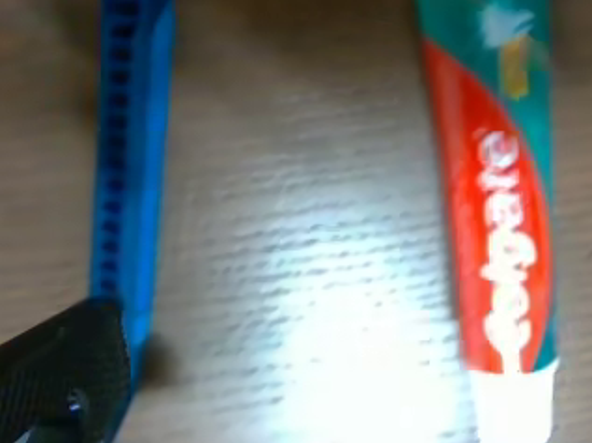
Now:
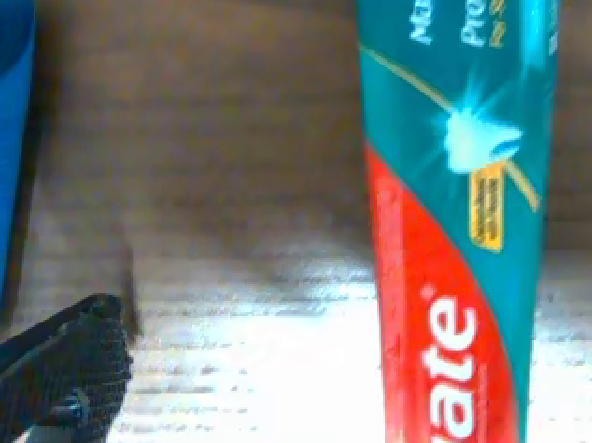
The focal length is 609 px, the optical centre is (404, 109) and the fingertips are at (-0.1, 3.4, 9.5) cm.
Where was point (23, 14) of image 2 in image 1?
out of view
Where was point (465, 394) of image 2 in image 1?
[513, 196]
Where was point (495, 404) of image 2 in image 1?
[533, 202]
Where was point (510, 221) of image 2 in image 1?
[530, 76]
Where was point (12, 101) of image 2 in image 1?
[164, 36]
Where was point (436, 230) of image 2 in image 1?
[481, 88]
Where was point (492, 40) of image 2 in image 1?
out of view
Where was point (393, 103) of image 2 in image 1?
[442, 5]
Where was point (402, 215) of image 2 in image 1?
[457, 81]
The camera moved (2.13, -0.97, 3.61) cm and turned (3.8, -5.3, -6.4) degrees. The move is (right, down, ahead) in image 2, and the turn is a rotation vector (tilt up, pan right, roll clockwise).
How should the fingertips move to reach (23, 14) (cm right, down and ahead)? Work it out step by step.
In image 1: out of view, so can't triangulate
Depth by eye ~ 8.2 cm
Right of the camera = (x - centre x) * depth / focal length = (23 - 404) * 8.2 / 609 = -5.1 cm
Down from the camera = (y - centre y) * depth / focal length = (14 - 109) * 8.2 / 609 = -1.3 cm
Offset = (right, down, depth) - fingertips = (-5.1, -1.3, 8.2) - (-0.1, 3.4, 9.5) = (-5.0, -4.7, -1.3) cm
Between the fingers? no
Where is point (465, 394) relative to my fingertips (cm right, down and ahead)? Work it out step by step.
In image 1: (513, 196)
Lens distortion: small
Without the rotation = (513, 196) rotated by (-3.8, 5.3, 6.4) degrees = (561, 255)
Parallax in y = 255 - 394 = -139 px
Pixels from centre = 255 - 109 = 146 px
Depth = (focal length * move down - pixels from centre * move ahead) / parallax = (609 * (-0.97) - 146 * 3.61) / (-139) = (-590.73 - 527.06) / (-139) = -1117.79 / (-139) = 8.0 cm
Right of the camera = (x - centre x) * depth / focal length = (465 - 404) * 8.0 / 609 = 0.8 cm
Down from the camera = (y - centre y) * depth / focal length = (394 - 109) * 8.0 / 609 = 3.7 cm
Offset = (right, down, depth) - fingertips = (0.8, 3.7, 8.0) - (-0.1, 3.4, 9.5) = (0.9, 0.3, -1.5) cm
Between the fingers? yes
